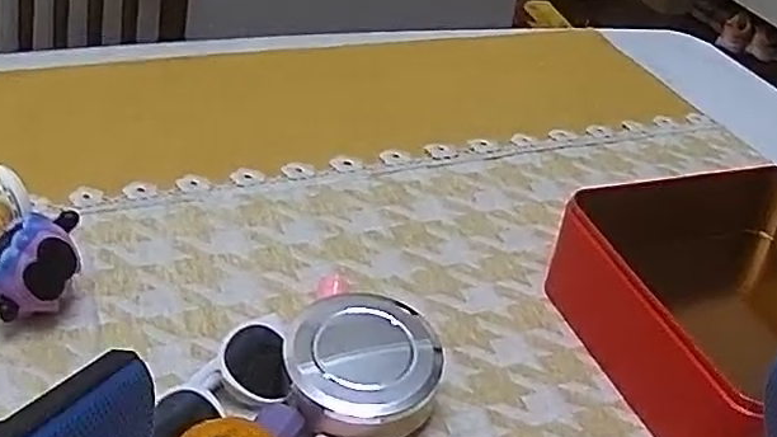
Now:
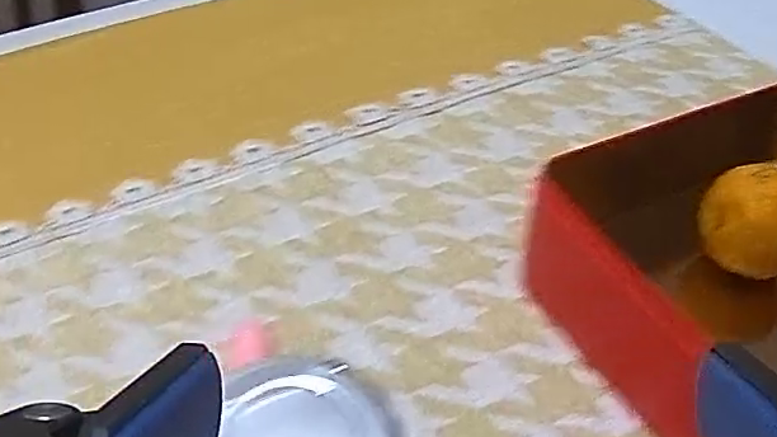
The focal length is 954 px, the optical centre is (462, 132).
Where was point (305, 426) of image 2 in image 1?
[374, 339]
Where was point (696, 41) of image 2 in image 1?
[716, 137]
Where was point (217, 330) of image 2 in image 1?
[306, 283]
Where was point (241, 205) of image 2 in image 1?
[333, 200]
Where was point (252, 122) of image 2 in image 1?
[345, 143]
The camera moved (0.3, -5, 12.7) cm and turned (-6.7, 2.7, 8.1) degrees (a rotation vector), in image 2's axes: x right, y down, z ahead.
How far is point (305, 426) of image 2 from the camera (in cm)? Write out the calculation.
In image 1: (374, 339)
Lens distortion: too large to triangulate
Estimated depth ≈ 32.2 cm
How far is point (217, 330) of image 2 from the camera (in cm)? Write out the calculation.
In image 1: (306, 283)
Lens distortion: too large to triangulate
Estimated depth ≈ 40.3 cm
